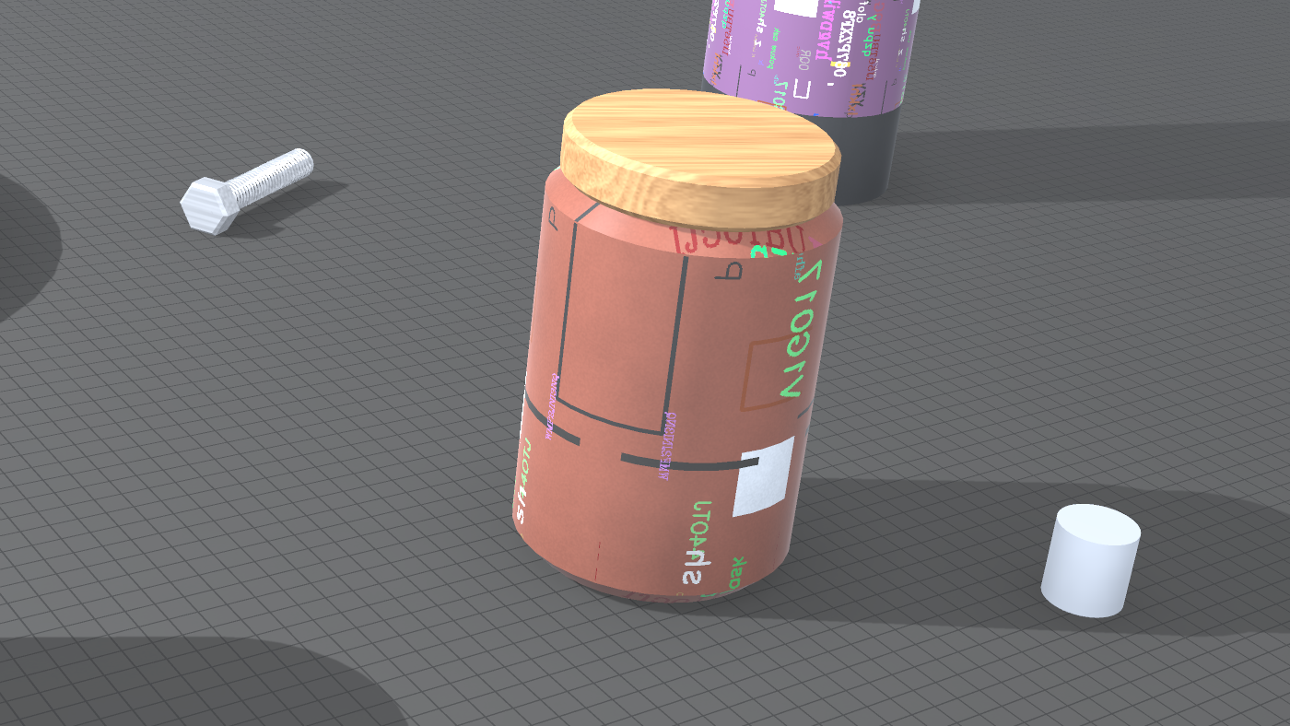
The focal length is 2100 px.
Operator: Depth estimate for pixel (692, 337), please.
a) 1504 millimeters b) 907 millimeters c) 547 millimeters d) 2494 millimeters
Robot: c)
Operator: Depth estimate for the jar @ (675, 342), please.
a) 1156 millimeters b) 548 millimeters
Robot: b)
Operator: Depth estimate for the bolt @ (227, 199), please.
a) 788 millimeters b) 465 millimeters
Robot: a)
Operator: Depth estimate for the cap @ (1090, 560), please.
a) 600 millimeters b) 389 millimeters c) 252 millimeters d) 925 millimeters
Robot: a)
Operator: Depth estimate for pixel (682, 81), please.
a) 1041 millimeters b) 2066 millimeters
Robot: a)
